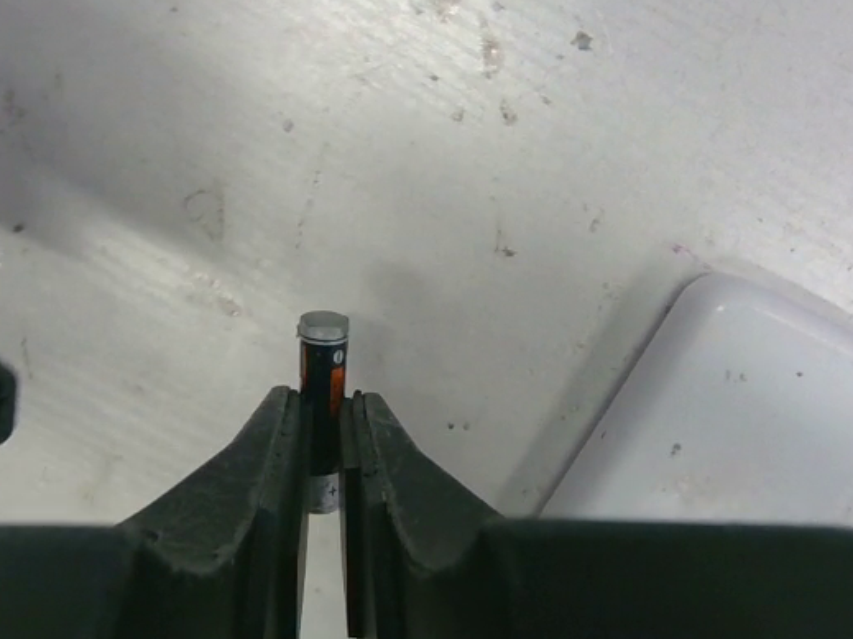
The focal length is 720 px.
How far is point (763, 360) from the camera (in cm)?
15.6
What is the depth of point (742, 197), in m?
0.165
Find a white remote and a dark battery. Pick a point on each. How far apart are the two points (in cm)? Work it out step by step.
White remote: pixel (732, 401), depth ~ 15.8 cm
Dark battery: pixel (322, 353), depth ~ 13.8 cm
Offset in the image plane ~ 9.2 cm
Depth offset = 15.8 - 13.8 = 2.0 cm
Distance = sqrt(offset in the image plane**2 + depth offset**2) = sqrt(9.2**2 + 2.0**2) = 9.4 cm
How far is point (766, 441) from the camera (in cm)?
16.0
